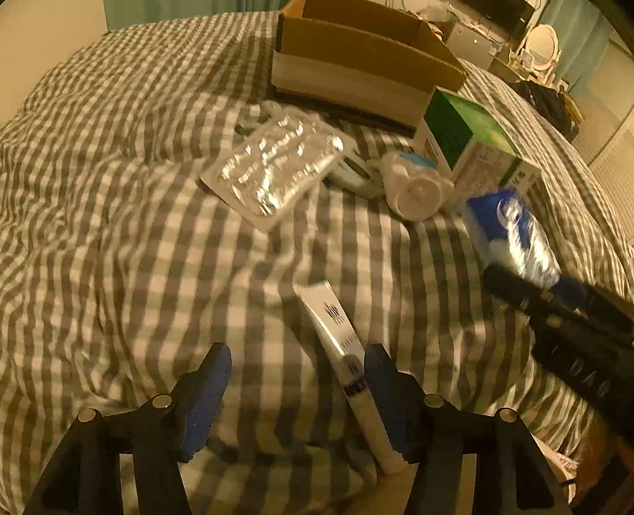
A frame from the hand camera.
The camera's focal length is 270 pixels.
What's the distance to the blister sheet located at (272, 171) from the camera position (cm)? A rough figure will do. 18
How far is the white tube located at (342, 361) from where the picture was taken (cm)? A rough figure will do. 13
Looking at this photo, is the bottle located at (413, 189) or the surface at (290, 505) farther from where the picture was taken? bottle located at (413, 189)
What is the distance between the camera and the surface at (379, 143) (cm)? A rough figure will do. 26
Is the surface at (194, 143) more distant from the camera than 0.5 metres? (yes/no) no
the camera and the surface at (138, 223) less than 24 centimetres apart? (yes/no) yes
